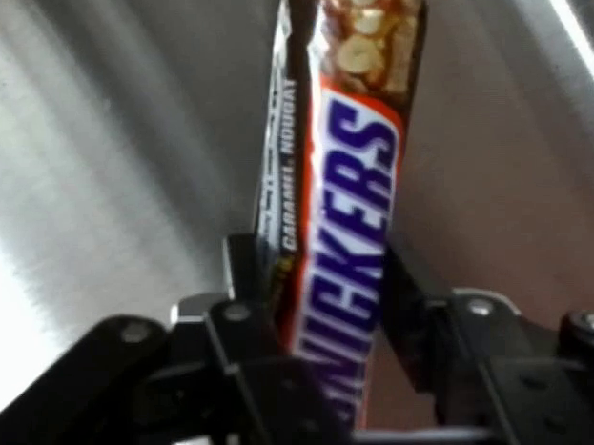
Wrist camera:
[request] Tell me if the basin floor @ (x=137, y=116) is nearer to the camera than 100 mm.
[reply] No
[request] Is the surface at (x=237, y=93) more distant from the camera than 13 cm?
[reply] Yes
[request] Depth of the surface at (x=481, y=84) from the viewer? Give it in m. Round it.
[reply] About 0.18 m
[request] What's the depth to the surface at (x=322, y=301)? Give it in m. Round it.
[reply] About 0.14 m
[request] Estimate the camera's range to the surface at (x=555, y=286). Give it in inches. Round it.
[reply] About 7 in
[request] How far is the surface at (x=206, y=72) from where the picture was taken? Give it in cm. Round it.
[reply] About 17 cm
